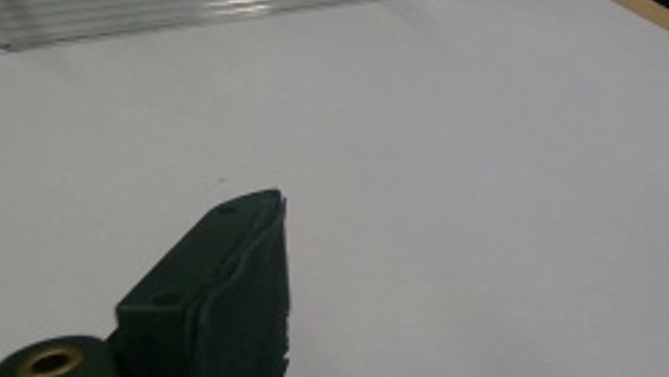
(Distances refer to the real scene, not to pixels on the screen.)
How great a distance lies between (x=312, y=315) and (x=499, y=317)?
63 mm

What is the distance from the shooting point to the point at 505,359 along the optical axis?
0.613 ft

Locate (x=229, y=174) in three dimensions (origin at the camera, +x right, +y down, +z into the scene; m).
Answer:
(-0.039, -0.005, 0.242)

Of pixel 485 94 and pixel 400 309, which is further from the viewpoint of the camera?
pixel 485 94

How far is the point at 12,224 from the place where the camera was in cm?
21.4

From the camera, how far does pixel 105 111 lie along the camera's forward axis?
26.4cm

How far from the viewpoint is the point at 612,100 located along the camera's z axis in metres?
0.316

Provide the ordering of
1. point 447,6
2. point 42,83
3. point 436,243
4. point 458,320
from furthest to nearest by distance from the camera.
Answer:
point 447,6
point 42,83
point 436,243
point 458,320

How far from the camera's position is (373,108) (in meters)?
0.285

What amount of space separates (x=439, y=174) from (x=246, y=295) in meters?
0.183

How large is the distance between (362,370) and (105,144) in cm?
13.7

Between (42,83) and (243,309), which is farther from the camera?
(42,83)

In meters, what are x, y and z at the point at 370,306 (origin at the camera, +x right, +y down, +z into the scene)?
(0.013, 0.039, 0.199)

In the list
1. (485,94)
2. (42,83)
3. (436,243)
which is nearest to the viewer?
(436,243)

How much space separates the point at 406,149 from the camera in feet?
0.864

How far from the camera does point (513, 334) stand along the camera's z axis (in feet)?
0.637

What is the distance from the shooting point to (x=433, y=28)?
355 mm

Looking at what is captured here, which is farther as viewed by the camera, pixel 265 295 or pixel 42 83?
pixel 42 83

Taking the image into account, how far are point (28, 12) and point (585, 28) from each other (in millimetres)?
322

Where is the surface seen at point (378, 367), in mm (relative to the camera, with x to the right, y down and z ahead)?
(14, 55, 182)

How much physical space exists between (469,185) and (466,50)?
0.122 m

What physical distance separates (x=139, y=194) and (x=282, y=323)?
0.150 m

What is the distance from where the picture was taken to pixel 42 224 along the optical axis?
0.215 meters
